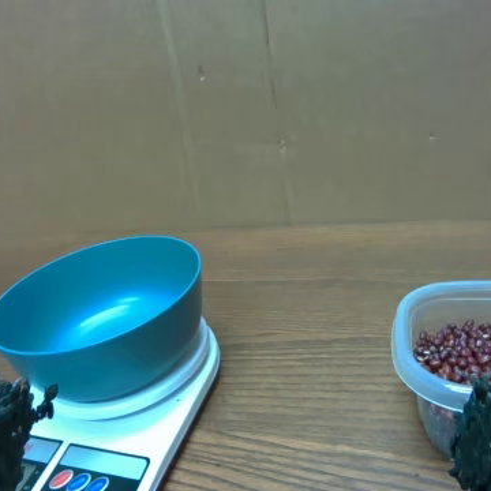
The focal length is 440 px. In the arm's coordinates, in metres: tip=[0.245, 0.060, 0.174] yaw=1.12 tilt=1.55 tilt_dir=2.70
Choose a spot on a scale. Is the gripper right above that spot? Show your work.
Scale: pixel (105, 448)
Spot straight below the gripper: below the image
Offset right in the image ~ -0.129 m
Offset up in the image ~ 0.141 m
Image right, in the arm's axes = (cos(yaw), sin(yaw)) = (cos(1.12), sin(1.12)) = (0.436, 0.900)
Image up, in the arm's axes = (-sin(yaw), cos(yaw)) = (-0.900, 0.436)
Move = offset right * image right + offset up * image up = -0.129 * (0.436, 0.900) + 0.141 * (-0.900, 0.436) = (-0.183, -0.055) m
Goal = tip + move = (0.245, 0.060) + (-0.183, -0.055) = (0.062, 0.005) m
Length of the move = sqrt((-0.183)**2 + (-0.055)**2) = 0.191 m
Lined up (within 0.02 m)? 0.191 >= 0.02, so no
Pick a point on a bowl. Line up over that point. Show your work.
Bowl: pixel (93, 322)
Spot straight below the gripper: below the image
Offset right in the image ~ -0.173 m
Offset up in the image ~ 0.266 m
Image right, in the arm's axes = (cos(yaw), sin(yaw)) = (cos(1.12), sin(1.12)) = (0.436, 0.900)
Image up, in the arm's axes = (-sin(yaw), cos(yaw)) = (-0.900, 0.436)
Move = offset right * image right + offset up * image up = -0.173 * (0.436, 0.900) + 0.266 * (-0.900, 0.436) = (-0.315, -0.040) m
Goal = tip + move = (0.245, 0.060) + (-0.315, -0.040) = (-0.070, 0.020) m
Length of the move = sqrt((-0.315)**2 + (-0.040)**2) = 0.318 m
Already lined up (within 0.02 m)? 0.318 >= 0.02, so no
